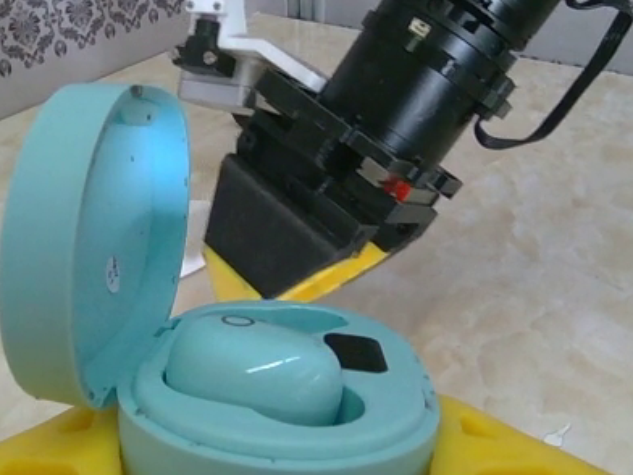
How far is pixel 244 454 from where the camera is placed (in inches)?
2.49

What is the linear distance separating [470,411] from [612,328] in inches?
10.48

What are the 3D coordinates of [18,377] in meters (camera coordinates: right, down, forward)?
(-0.032, 0.015, 0.066)

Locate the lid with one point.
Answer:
[88,241]

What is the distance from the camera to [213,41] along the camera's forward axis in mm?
266

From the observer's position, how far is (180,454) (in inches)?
2.51

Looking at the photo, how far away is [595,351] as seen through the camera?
30.7 centimetres

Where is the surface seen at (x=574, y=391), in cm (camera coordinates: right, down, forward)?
(11.2, 6.7, 28.8)

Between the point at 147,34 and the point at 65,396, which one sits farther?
the point at 147,34

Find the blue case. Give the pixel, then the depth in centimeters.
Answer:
[281,449], 6.3 centimeters

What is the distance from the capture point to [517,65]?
0.617 metres

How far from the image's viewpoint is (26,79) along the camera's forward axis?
1.777 feet

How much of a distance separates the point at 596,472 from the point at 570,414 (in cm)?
22.5

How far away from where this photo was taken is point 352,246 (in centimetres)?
23.0

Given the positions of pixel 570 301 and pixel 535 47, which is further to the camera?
pixel 535 47

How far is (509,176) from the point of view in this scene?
443 mm

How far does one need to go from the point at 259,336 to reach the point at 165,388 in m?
0.012

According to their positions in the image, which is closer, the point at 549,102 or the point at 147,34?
the point at 549,102

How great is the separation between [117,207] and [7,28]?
0.519 metres
